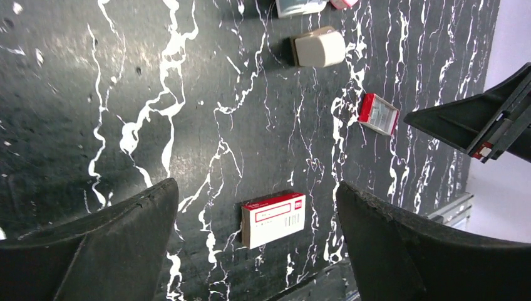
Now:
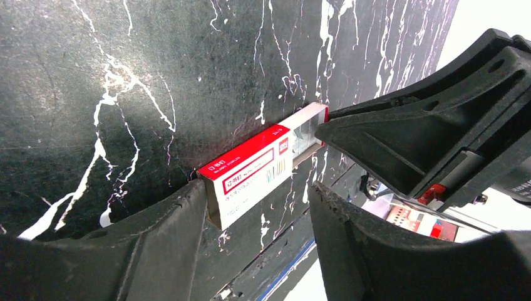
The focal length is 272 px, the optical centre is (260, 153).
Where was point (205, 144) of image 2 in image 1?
[256, 189]
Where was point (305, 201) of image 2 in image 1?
[326, 258]
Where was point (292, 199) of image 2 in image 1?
[314, 251]
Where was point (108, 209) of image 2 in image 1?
[203, 210]
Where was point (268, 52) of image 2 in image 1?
[297, 144]
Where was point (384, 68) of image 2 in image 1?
[396, 163]
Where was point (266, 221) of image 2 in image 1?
[291, 262]
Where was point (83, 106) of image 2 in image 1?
[207, 157]
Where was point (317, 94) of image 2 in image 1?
[332, 173]
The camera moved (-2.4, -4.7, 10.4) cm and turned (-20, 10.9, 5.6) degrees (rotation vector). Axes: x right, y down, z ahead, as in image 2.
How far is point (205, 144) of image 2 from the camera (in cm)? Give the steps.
In image 1: (256, 189)
Lens distortion: small
With the camera's turn undone = (256, 189) rotated by (20, -10.9, -5.6) degrees = (201, 95)
Disparity in y = 95 − 144 = -49 px
Pixels from centre = 95 − 153 = -58 px
Depth = (focal length × move down − pixels from centre × move ahead) / disparity = (272 × (-4.7) − (-58) × 10.4) / (-49) = (-1278.4 − (-603.2)) / (-49) = -675.2 / (-49) = 13.8 cm
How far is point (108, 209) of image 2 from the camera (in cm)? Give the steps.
In image 1: (203, 210)
Lens distortion: small
With the camera's turn undone = (203, 210) rotated by (20, -10.9, -5.6) degrees = (148, 123)
Disparity in y = 123 − 209 = -86 px
Pixels from centre = 123 − 153 = -30 px
Depth = (focal length × move down − pixels from centre × move ahead) / disparity = (272 × (-4.7) − (-30) × 10.4) / (-86) = (-1278.4 − (-312)) / (-86) = -966.4 / (-86) = 11.2 cm
